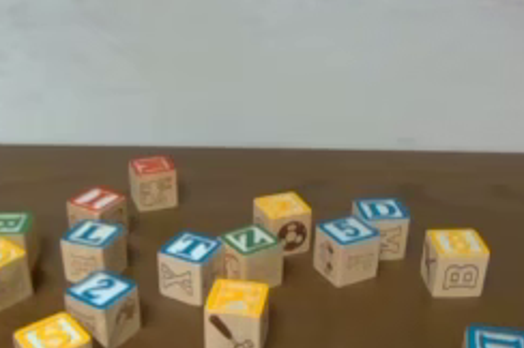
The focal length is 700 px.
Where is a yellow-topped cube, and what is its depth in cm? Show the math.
Position in the image: (239, 297)
Edges: (204, 318), (266, 321)
Size in the image = √((266 − 204)² + (321 − 318)²) = 62 px
Real size ≈ 3.3 cm
Distance from the camera = focal length × real size / size in the image = 700 × 3.3 / 62 = 37.3 cm
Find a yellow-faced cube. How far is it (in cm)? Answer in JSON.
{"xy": [52, 340], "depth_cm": 34.6}
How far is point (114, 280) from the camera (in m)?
0.387
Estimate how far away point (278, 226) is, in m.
0.449
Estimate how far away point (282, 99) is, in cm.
59.6
